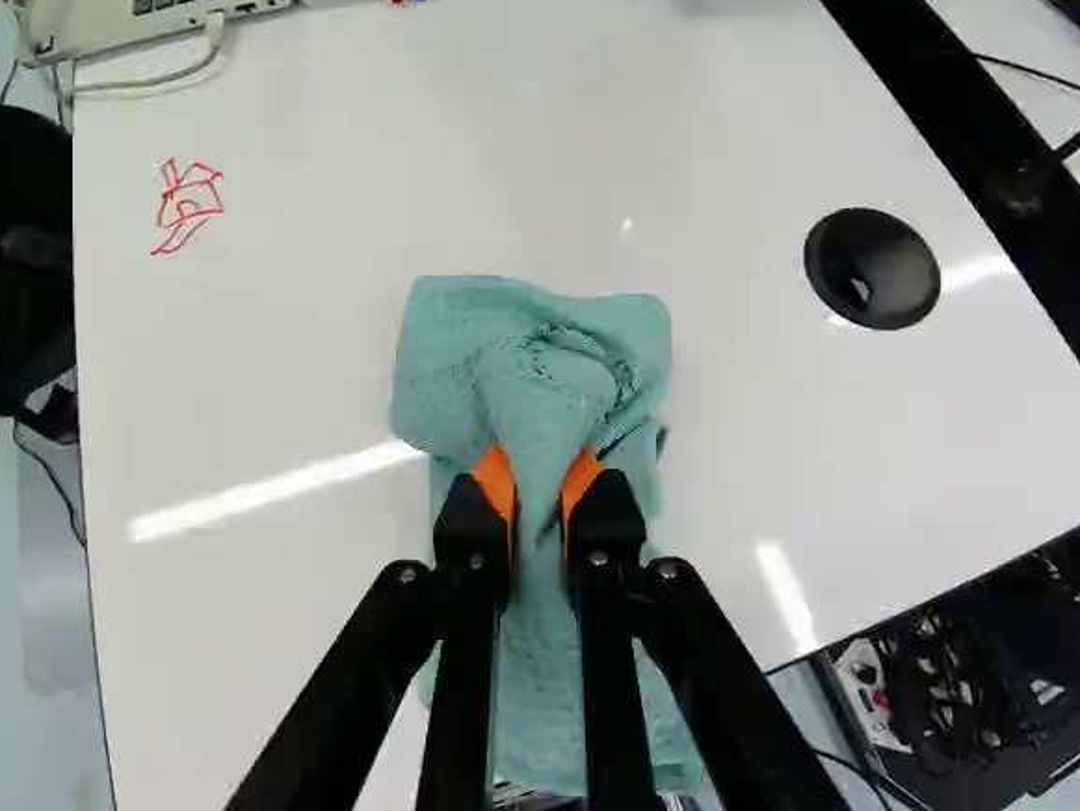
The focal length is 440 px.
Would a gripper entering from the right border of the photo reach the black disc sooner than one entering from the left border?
yes
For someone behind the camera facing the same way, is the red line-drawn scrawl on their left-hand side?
yes
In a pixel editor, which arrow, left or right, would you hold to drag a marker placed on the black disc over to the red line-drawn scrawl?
left
